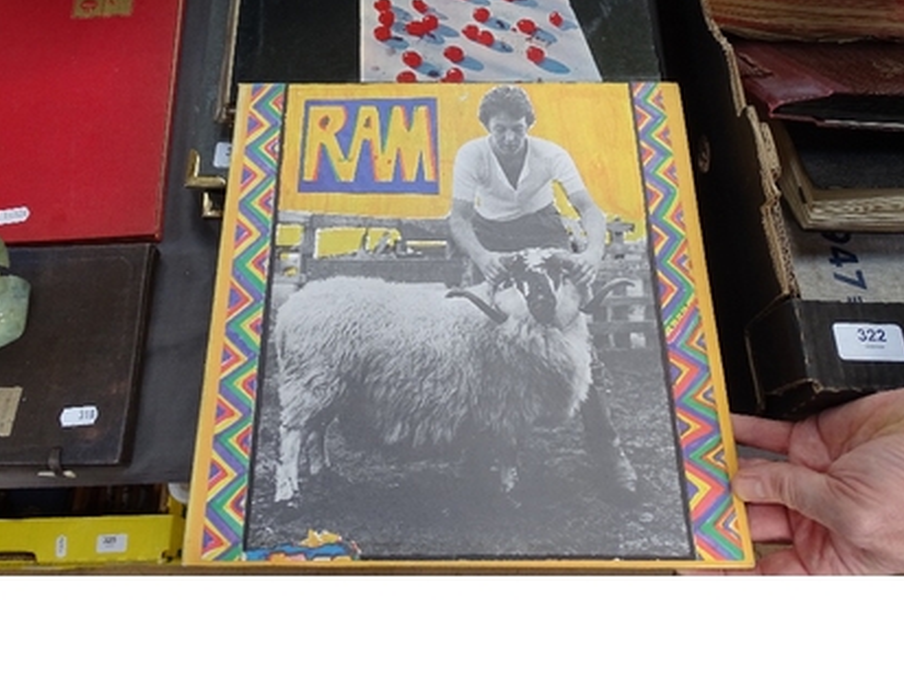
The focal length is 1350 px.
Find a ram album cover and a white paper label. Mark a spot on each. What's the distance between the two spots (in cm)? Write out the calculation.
Ram album cover: pixel (465, 334), depth ≈ 83.9 cm
White paper label: pixel (870, 342), depth ≈ 83.6 cm
Difference in the image plane ≈ 25.1 cm
Depth difference = 83.9 - 83.6 = 0.3 cm
Straight-line distance = sqrt(difference in the image plane^2 + depth difference^2) = sqrt(25.1^2 + 0.3^2) = 25.1 cm
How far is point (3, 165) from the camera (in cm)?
97.8
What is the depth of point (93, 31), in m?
1.047
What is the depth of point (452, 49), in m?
0.948
